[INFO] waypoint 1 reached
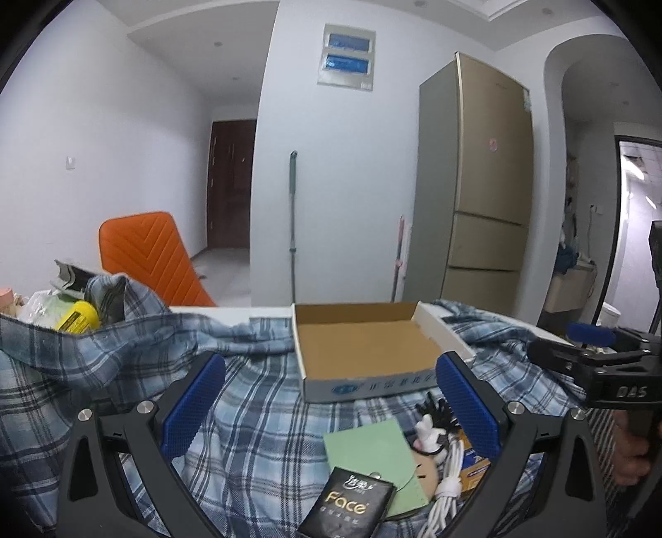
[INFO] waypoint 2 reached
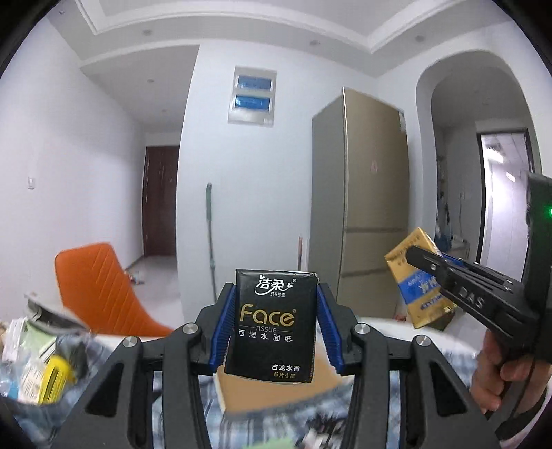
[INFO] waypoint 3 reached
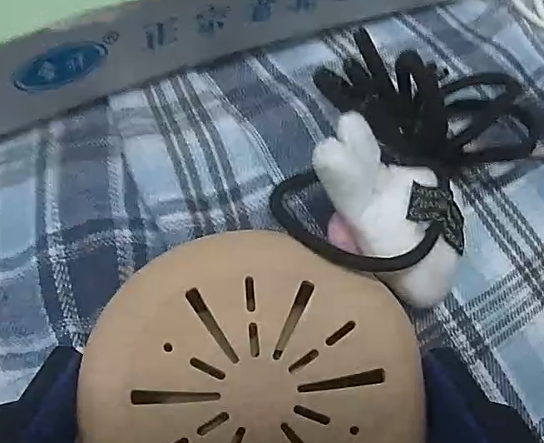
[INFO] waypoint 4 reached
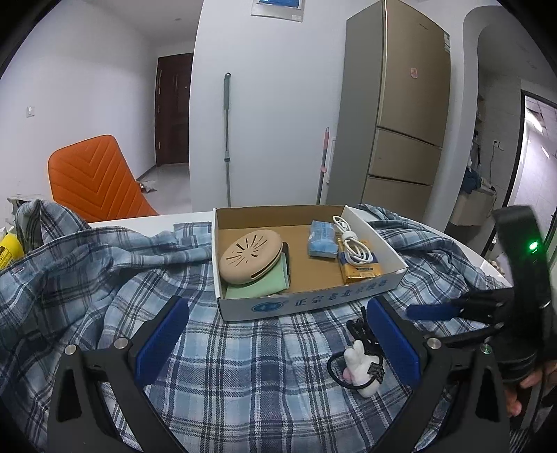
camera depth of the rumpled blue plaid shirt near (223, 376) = 6.0 inches
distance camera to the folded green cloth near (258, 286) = 8.4 inches
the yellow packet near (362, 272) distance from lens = 10.5 inches
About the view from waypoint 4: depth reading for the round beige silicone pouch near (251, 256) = 9.2 inches
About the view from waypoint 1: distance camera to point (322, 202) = 54.7 inches
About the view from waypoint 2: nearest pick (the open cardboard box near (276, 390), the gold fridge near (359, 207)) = The open cardboard box
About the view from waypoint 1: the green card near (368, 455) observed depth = 7.0 inches
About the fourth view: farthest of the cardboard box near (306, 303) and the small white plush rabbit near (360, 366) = The cardboard box
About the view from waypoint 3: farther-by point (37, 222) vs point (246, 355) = 1.3 inches
